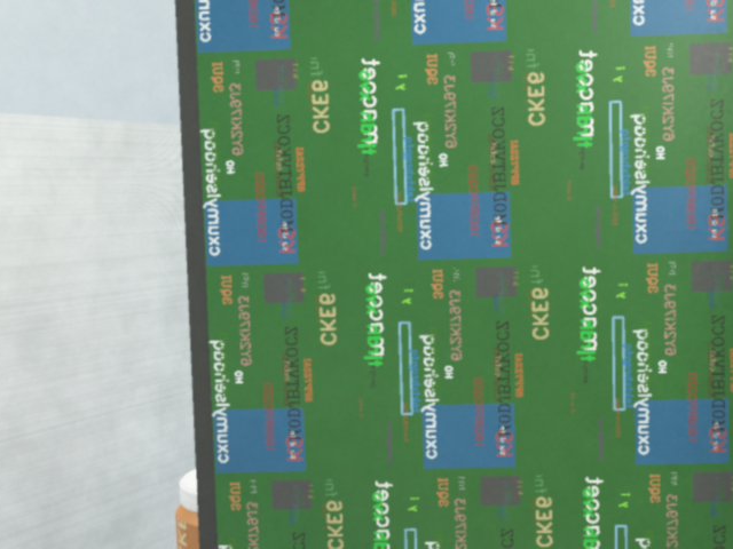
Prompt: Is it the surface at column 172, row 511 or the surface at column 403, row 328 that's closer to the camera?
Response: Looks like the surface at column 403, row 328.

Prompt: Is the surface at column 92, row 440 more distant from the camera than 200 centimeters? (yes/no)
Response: No.

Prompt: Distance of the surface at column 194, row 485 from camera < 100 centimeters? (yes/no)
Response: Yes.

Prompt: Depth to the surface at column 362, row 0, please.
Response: It's 45.9 centimeters away.

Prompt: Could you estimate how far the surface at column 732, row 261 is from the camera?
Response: 46.1 centimeters, roughly.

